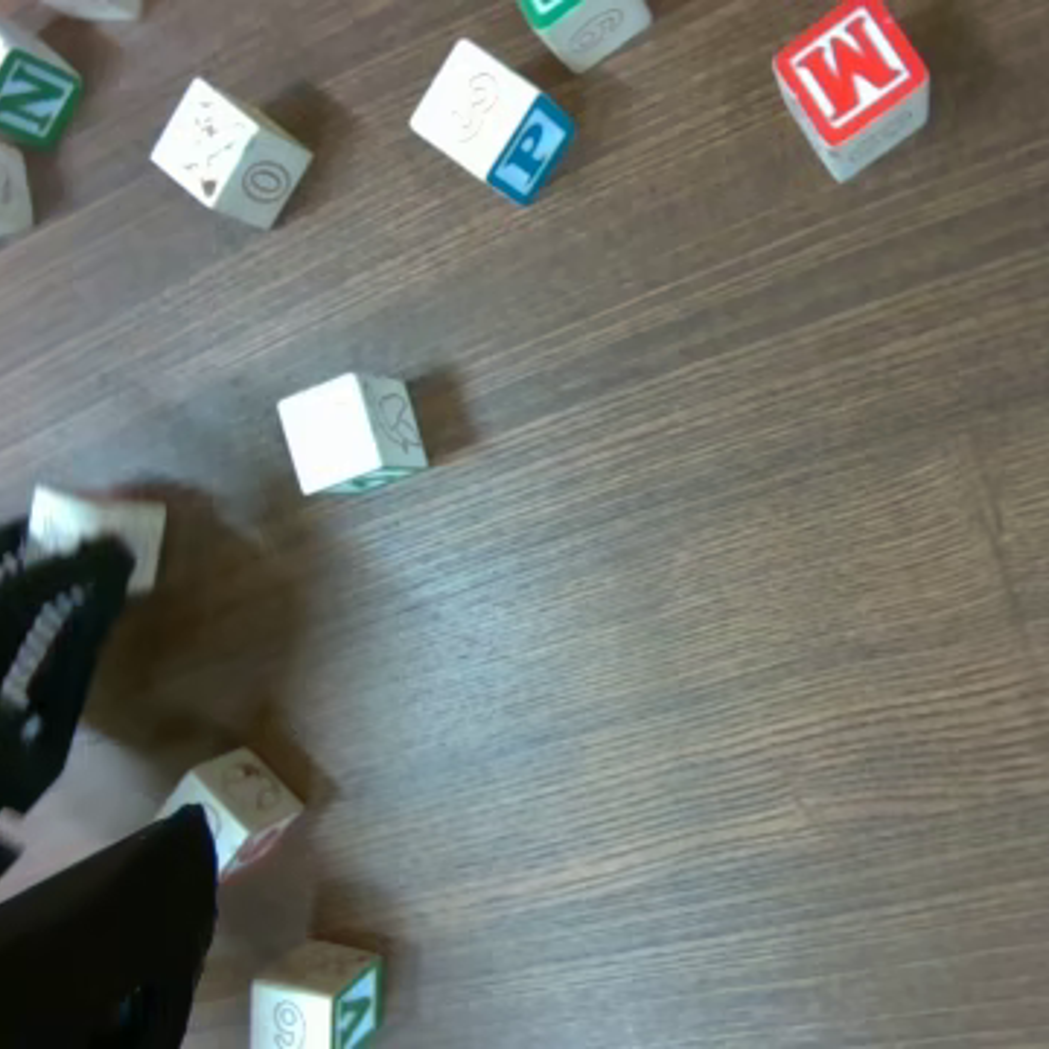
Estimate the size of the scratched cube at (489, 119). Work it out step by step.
Physical size ≈ 4.1 cm
Edges: (434, 83), (555, 163)
Size in the image = √((555 − 434)² + (163 − 83)²) = 145 px
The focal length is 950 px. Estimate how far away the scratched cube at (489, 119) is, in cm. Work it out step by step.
Depth = focal length × physical size ÷ size in the image = 950 × 4.1 ÷ 145 = 26.9 cm
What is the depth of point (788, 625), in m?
0.283
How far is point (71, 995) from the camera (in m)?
0.073
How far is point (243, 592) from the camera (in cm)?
33.3
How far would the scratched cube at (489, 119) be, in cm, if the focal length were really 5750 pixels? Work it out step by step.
Depth = focal length × physical size ÷ size in the image = 5750 × 4.1 ÷ 145 = 162.6 cm
